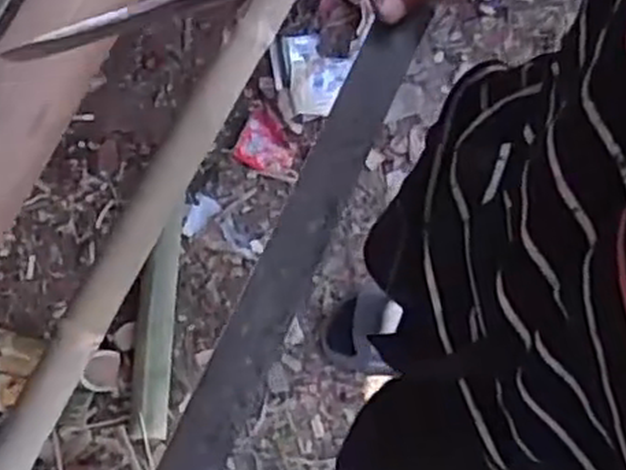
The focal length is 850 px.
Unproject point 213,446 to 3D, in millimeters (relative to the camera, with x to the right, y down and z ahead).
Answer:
(-52, 107, 437)

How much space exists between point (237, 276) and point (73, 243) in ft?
0.945

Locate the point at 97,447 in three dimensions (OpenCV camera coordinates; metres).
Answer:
(-0.344, 0.339, 1.347)

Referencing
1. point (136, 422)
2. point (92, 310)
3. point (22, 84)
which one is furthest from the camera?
point (136, 422)

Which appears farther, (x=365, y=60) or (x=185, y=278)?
(x=185, y=278)

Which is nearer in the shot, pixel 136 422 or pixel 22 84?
pixel 22 84

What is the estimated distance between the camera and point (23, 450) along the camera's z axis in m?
1.115

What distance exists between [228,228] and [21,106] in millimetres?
903

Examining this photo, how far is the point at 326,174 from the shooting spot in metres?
0.480

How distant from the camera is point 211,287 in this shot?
1.439 metres

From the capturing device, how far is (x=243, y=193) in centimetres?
147.0

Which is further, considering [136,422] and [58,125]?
[136,422]

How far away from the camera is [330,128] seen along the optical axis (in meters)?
0.490

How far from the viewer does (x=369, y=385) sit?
4.691 feet

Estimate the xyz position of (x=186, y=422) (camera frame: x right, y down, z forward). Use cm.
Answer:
(-6.5, 9.6, 43.5)

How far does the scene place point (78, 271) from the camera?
1.420 m

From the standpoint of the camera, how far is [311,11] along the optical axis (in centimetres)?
153.6

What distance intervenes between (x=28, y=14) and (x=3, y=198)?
134 mm

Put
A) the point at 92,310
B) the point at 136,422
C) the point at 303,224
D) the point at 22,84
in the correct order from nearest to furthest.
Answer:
the point at 303,224 → the point at 22,84 → the point at 92,310 → the point at 136,422

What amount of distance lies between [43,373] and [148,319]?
0.297 m

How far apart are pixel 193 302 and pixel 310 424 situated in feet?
0.908

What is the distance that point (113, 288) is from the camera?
45.03 inches

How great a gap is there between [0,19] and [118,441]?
2.997 feet
